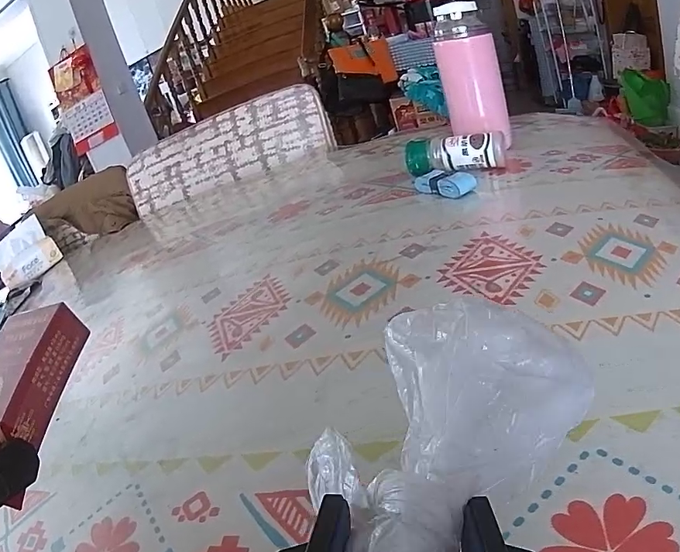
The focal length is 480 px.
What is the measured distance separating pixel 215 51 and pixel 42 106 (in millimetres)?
3519

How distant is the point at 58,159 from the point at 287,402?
3.446 m

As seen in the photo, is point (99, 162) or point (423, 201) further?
point (99, 162)

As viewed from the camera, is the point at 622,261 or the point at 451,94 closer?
the point at 622,261

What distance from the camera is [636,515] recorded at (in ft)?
0.447

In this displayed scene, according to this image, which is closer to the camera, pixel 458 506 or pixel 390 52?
pixel 458 506

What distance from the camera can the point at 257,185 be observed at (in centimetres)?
72.7

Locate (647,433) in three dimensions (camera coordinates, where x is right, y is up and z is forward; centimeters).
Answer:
(13.2, -6.3, 16.5)

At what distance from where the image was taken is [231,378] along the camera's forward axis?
30.3 centimetres

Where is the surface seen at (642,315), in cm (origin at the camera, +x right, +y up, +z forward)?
(16.9, -1.5, 22.8)

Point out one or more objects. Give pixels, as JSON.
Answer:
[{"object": "crumpled clear plastic bag", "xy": [472, 393]}]

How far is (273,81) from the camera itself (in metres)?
3.685

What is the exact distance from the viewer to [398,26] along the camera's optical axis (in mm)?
2982

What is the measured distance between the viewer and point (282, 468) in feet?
0.724

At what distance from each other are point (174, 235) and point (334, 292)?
1.296 ft

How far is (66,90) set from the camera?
2.554 meters

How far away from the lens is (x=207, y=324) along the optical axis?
1.261ft

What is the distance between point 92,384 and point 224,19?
5000mm
